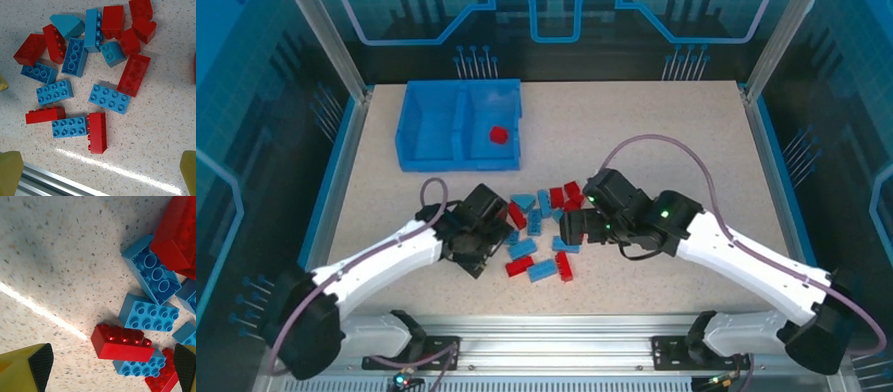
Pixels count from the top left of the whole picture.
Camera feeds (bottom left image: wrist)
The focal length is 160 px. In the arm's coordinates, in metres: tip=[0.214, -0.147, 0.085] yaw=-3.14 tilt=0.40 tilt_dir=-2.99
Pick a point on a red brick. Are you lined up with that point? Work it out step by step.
Red brick: pixel (121, 344)
Going straight down, the gripper lands at: (84, 300)
Error right in the picture ≈ 0.028 m
Error up in the picture ≈ -0.039 m
Picture right, in the arm's axes = (cos(yaw), sin(yaw)) = (cos(-3.14), sin(-3.14)) = (-1.000, -0.002)
Picture up, in the arm's axes = (-sin(yaw), cos(yaw)) = (0.002, -1.000)
Move = error right * picture right + error up * picture up = 0.028 * (-1.000, -0.002) + (-0.039) * (0.002, -1.000) = (-0.028, 0.039) m
Target = tip + move = (0.214, -0.147) + (-0.028, 0.039) = (0.186, -0.108) m
Distance to move = sqrt((-0.028)^2 + 0.039^2) = 0.048 m
Lined up (within 0.02 m)? 0.048 >= 0.02, so no
